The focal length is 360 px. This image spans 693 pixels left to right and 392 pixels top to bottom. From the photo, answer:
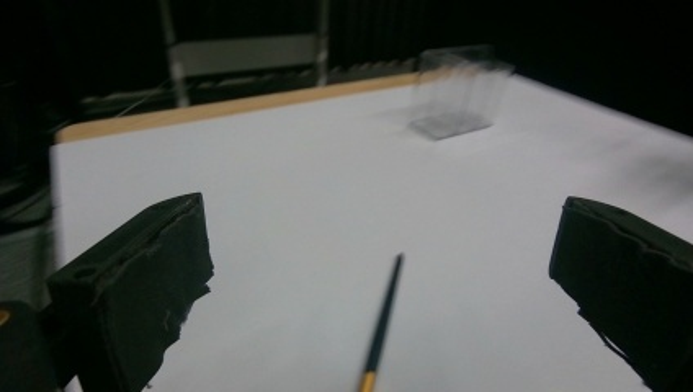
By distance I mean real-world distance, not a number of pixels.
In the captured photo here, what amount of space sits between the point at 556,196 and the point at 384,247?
0.736 feet

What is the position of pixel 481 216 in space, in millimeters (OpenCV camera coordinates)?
(135, 20, 354)

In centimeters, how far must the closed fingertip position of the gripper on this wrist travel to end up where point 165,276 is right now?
6.3

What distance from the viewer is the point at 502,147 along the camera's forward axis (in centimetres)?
48.4

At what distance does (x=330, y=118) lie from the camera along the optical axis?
513 millimetres

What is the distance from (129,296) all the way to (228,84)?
2.345 m

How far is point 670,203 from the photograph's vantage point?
0.405 m

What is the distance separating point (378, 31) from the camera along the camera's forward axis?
265.4 centimetres

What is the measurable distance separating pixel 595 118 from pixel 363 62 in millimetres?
2335

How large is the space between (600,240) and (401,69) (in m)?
2.940

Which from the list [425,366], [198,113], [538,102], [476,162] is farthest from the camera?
[538,102]

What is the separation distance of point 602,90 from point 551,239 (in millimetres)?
1252

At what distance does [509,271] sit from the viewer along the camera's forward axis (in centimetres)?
29.7

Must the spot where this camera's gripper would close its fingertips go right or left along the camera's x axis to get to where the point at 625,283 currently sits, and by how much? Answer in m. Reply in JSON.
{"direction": "right", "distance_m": 0.046}

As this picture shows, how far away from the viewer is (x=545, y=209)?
1.228ft

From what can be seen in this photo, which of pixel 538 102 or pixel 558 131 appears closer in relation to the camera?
pixel 558 131

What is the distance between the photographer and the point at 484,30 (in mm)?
1565

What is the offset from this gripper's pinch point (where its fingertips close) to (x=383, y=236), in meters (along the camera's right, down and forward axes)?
(0.023, 0.028, 0.206)

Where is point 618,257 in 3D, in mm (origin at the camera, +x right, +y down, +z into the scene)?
(56, 12, 72)

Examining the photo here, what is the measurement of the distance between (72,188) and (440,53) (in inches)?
17.76

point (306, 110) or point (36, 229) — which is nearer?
point (306, 110)

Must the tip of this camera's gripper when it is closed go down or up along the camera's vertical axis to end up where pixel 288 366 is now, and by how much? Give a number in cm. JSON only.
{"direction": "down", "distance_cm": 9.7}

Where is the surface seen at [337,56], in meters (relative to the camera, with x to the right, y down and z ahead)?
(-0.067, -1.028, 2.595)

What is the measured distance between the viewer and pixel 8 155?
3.994 ft

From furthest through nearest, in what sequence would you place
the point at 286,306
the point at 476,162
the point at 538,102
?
the point at 538,102, the point at 476,162, the point at 286,306

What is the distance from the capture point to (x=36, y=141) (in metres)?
1.300

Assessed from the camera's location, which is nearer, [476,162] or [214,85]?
[476,162]
